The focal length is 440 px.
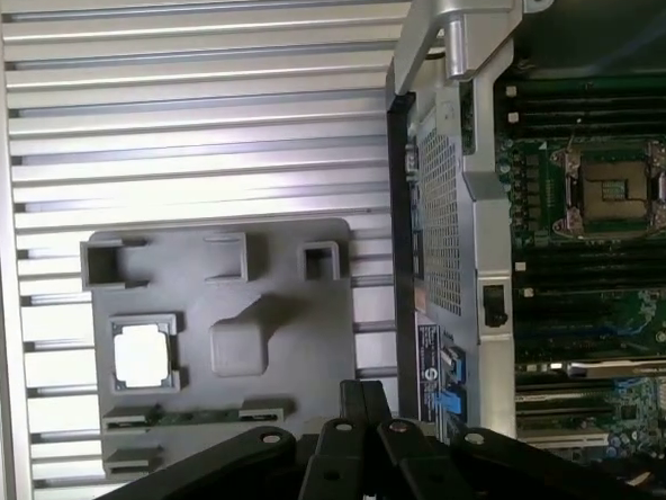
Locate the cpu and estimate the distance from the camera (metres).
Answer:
[143, 357], 0.350 metres

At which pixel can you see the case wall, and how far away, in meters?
(453, 208), 0.239 meters

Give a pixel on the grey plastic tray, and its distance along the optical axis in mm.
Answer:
(295,320), 368 mm

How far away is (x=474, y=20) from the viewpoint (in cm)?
20.9

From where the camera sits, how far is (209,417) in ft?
1.157

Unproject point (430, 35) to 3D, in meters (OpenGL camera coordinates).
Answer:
(0.050, 0.110, -0.228)

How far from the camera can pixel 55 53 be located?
0.371 metres

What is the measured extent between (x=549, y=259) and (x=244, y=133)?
27.1cm

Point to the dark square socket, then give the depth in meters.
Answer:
[617, 192], 0.356 meters

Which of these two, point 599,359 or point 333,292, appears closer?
point 599,359

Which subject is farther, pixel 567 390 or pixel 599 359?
pixel 567 390

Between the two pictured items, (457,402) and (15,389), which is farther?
(15,389)

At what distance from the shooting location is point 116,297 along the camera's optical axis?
364 millimetres

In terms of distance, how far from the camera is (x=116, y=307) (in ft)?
1.192

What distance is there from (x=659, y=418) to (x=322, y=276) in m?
0.301

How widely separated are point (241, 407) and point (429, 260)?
190 mm

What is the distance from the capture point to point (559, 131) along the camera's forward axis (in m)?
0.358

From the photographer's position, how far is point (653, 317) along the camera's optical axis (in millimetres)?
361

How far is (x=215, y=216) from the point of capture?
1.223 ft

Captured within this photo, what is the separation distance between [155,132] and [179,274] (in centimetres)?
12.2

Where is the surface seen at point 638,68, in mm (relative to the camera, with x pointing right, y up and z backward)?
(240, 143, -350)
